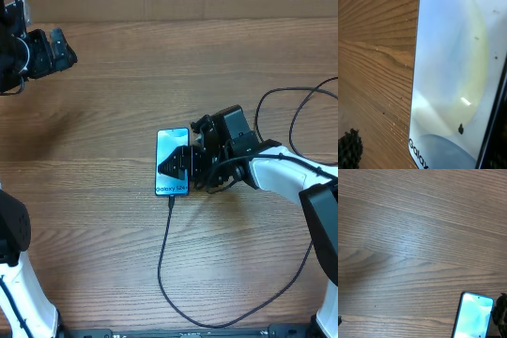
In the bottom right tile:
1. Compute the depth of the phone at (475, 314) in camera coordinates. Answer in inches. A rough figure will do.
~14 inches
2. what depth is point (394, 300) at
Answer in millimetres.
~302 millimetres
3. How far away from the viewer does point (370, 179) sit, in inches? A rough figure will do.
~11 inches
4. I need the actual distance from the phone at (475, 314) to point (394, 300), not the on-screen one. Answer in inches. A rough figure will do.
~8 inches
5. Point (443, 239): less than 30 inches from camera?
yes
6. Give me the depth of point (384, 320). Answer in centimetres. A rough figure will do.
~30 centimetres
